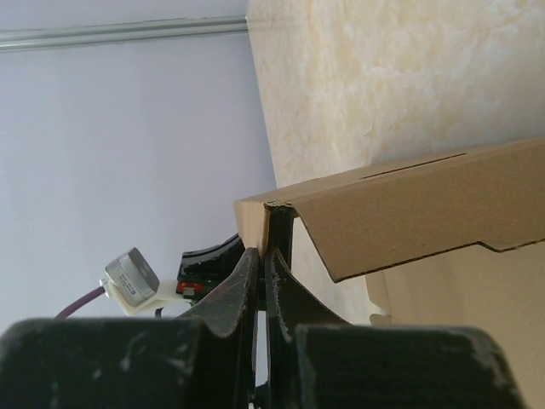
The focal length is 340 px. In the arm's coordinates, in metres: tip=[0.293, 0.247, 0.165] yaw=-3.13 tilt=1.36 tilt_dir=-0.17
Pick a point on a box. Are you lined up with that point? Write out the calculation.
Box: pixel (447, 225)
Where the gripper would land if it went straight down: (541, 209)
Offset right in the picture ≈ 0.030 m (measured parallel to the ground, though from here the point appears left of the landing spot)
Offset up in the picture ≈ 0.034 m (measured parallel to the ground, though from here the point appears below the landing spot)
Picture right, in the arm's axes = (cos(yaw), sin(yaw)) = (cos(-3.13), sin(-3.13)) = (-1.000, -0.012)
Picture up, in the arm's axes = (-sin(yaw), cos(yaw)) = (0.012, -1.000)
Move = offset right × picture right + offset up × picture up = 0.030 × (-1.000, -0.012) + 0.034 × (0.012, -1.000) = (-0.030, -0.034) m
New position = tip + move = (0.293, 0.247) + (-0.030, -0.034) = (0.263, 0.213) m
Distance to move = √((-0.030)² + (-0.034)²) = 0.045 m
Lined up (within 0.02 m)? 0.045 ≥ 0.02, so no
